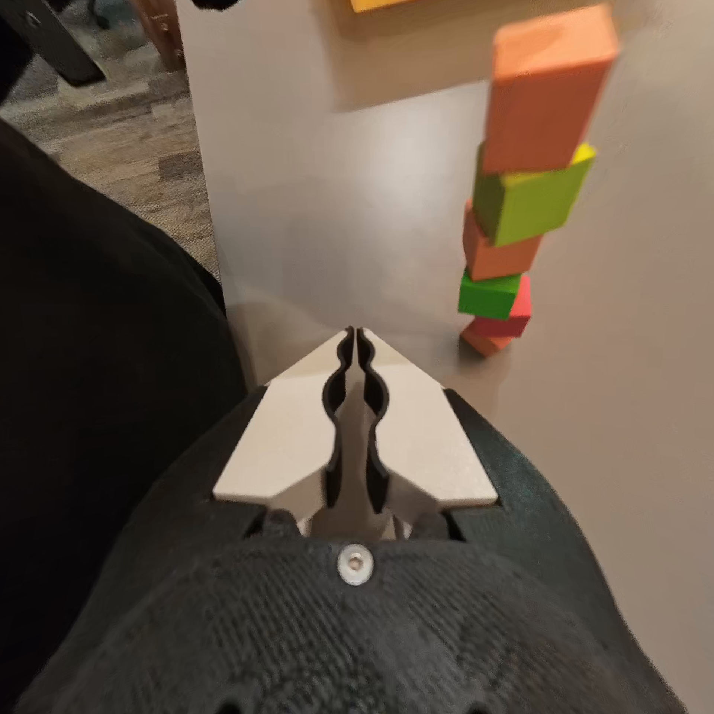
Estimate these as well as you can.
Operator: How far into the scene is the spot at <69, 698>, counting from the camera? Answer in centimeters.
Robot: Depth: 3.8 centimeters.
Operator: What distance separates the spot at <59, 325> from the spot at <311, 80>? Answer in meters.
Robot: I get 0.286 meters.
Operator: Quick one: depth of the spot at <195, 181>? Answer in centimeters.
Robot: Its depth is about 144.4 centimeters.
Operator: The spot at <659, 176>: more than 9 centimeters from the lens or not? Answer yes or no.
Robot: Yes
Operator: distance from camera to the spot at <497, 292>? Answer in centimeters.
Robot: It's about 13.1 centimeters away.
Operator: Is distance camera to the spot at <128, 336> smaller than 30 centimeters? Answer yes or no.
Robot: Yes
